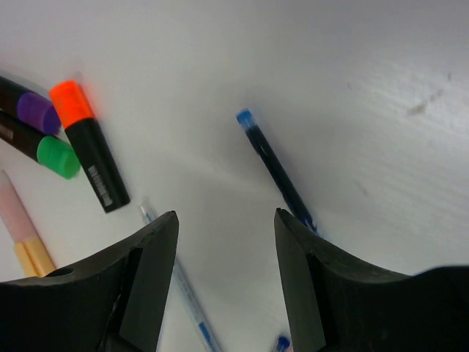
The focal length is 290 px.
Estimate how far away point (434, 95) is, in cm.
14.6
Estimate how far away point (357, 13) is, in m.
0.15
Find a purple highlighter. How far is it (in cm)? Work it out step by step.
Location: (29, 110)
Edges: (20, 120), (34, 92)
Span in pixels = √((34 − 20)² + (120 − 92)²) = 31 px
Real span ≈ 2.7 cm
Depth = focal length × real span / span in pixels = 290 × 2.7 / 31 = 25.3 cm
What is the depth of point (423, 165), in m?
0.15
